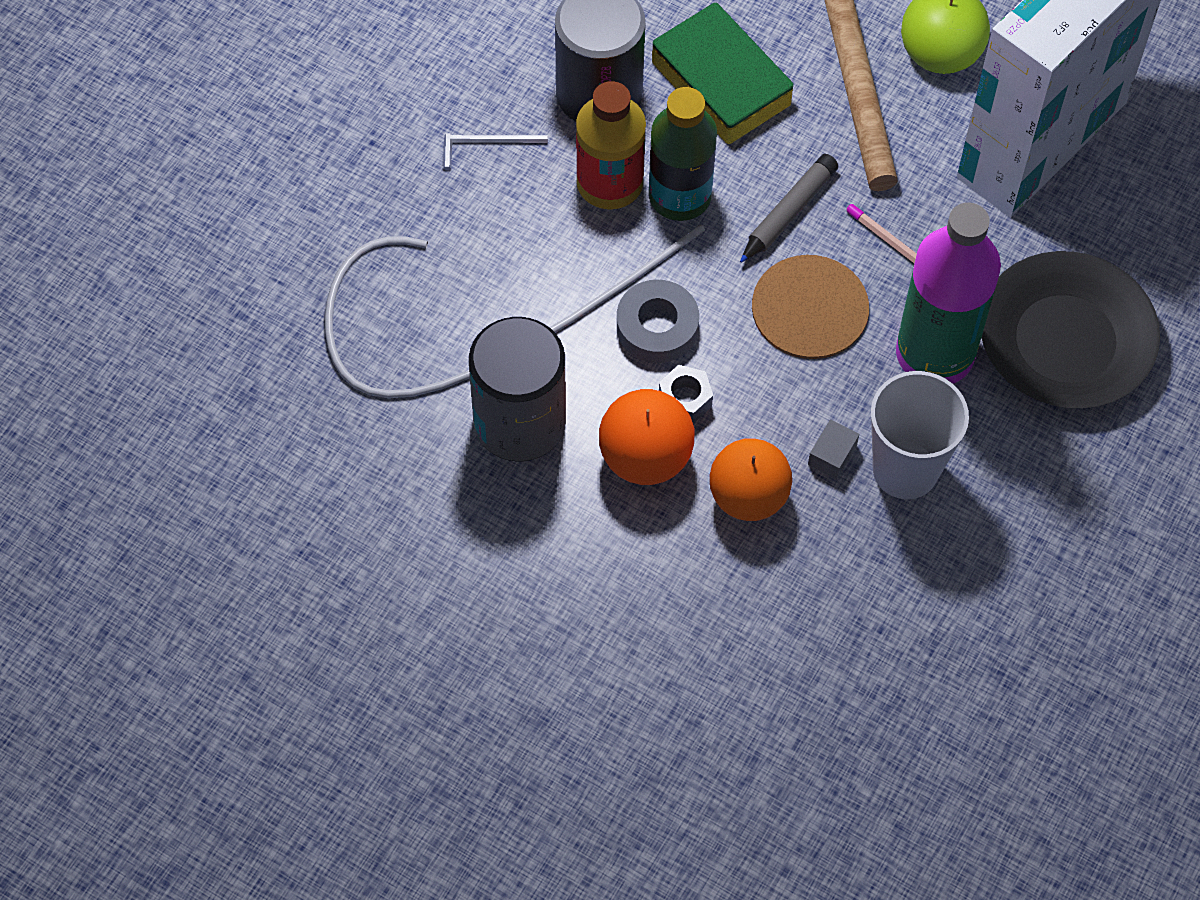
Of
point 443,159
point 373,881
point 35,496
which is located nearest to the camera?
point 373,881

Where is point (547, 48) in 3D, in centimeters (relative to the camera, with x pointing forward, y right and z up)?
(222.0, -4.5, 34.6)

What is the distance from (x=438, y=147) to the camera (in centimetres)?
217.3

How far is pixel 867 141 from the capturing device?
215.1cm

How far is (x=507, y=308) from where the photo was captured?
210.4cm

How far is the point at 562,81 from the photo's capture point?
2146 millimetres

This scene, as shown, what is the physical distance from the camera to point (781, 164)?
2.168 metres

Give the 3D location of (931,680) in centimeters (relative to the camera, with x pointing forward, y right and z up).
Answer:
(196.1, 25.3, -17.6)

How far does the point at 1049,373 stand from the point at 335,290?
584mm

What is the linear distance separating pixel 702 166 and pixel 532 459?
27.6 centimetres

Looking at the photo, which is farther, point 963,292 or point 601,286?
point 601,286

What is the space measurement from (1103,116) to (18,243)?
2.992 ft

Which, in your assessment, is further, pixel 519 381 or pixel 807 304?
pixel 807 304

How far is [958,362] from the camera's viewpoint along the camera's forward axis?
204.3 centimetres

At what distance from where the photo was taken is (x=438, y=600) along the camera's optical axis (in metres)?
1.988

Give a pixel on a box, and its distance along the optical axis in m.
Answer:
(1049, 91), 1.986 m

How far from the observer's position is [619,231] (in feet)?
7.013

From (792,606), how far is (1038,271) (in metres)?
0.360
